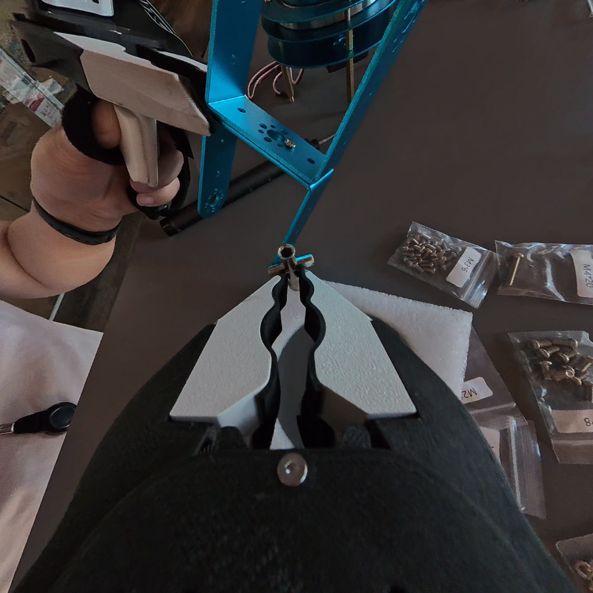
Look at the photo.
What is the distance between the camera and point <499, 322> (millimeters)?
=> about 146 millimeters
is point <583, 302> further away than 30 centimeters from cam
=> no
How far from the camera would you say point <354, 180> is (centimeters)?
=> about 21 centimeters
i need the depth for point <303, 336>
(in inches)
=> about 7 inches
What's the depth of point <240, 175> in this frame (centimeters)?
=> about 25 centimeters
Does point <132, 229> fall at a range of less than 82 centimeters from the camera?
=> no
